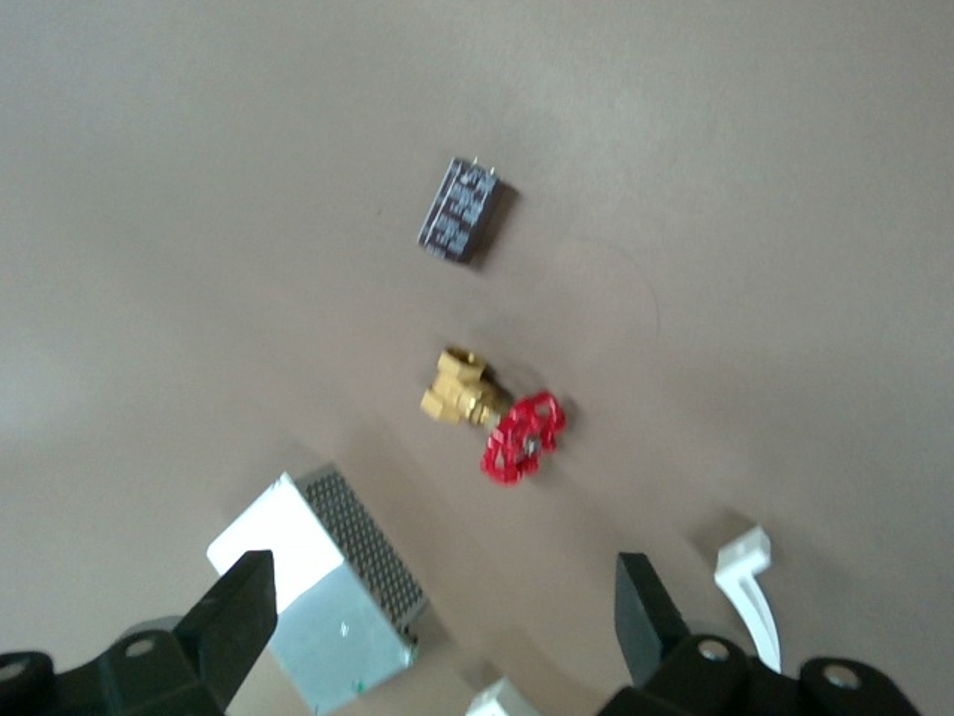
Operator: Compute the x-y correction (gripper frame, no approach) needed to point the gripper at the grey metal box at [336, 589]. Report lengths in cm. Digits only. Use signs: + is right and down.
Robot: -7.5, 8.3
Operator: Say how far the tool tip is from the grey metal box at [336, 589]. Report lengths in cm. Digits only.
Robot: 19.8
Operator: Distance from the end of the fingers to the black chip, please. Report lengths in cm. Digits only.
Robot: 17.9
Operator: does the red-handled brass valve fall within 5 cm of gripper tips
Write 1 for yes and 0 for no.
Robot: 0
